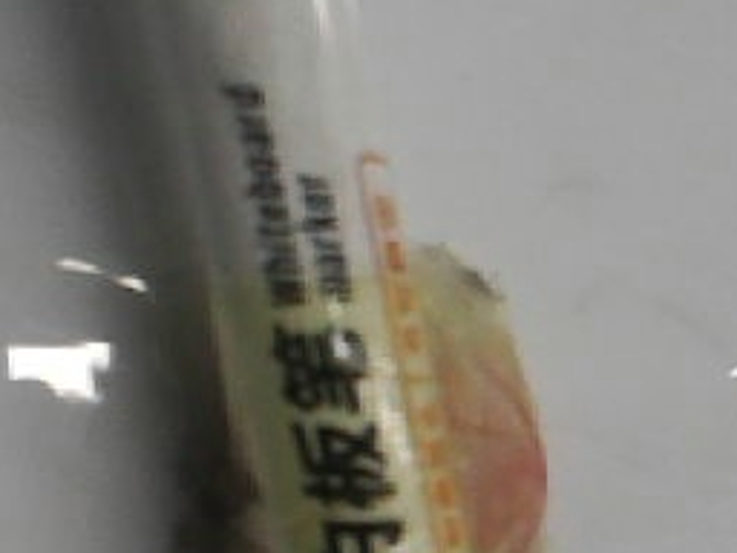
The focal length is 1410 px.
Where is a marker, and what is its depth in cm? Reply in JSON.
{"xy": [323, 344], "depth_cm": 10.3}
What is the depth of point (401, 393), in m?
0.106
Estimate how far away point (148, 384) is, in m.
0.124
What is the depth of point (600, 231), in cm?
13.9
